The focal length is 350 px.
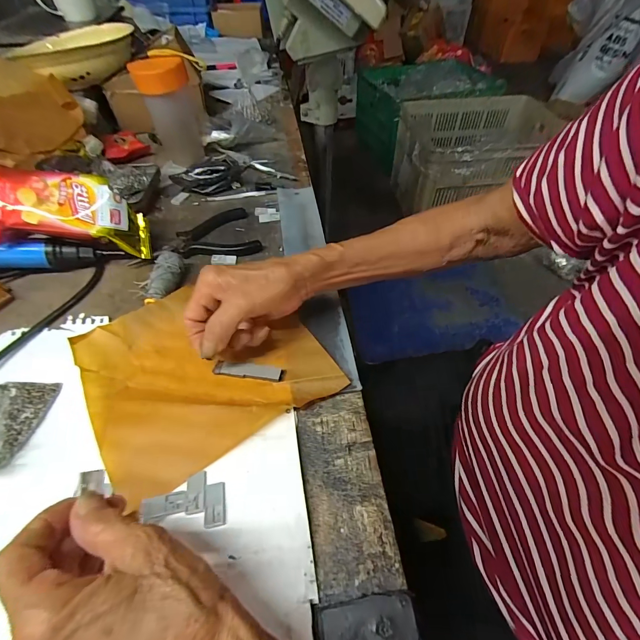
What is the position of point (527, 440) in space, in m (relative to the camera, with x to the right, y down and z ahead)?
(0.143, 0.083, 0.244)

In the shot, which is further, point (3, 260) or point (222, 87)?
point (222, 87)

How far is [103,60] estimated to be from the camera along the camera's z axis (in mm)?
617

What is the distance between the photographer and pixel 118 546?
6.45 inches

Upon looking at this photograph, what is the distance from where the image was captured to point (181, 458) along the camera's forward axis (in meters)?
0.266

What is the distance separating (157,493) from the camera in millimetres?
252

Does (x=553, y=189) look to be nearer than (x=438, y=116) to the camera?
Yes

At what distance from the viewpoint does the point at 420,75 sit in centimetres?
207.2

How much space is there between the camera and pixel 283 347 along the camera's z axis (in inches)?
13.22

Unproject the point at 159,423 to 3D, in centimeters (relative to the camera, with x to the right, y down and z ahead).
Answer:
(-12.7, 8.2, 28.0)

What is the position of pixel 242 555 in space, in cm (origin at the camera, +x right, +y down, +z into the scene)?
(-5.0, 15.2, 22.8)

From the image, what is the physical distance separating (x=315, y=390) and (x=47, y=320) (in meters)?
0.293

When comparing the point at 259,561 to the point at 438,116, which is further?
the point at 438,116

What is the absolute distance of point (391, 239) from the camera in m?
0.329

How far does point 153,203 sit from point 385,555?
1.706ft

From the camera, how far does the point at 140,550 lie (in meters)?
0.159

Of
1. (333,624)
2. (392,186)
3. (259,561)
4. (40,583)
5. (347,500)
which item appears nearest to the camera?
(40,583)

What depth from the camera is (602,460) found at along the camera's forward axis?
0.632 feet

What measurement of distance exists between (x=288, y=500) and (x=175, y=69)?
0.572 m

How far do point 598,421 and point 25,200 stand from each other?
0.521 meters

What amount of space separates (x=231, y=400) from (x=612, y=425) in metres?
0.259

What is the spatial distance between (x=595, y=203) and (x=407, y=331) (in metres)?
0.920

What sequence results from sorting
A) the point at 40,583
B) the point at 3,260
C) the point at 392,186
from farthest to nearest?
1. the point at 392,186
2. the point at 3,260
3. the point at 40,583
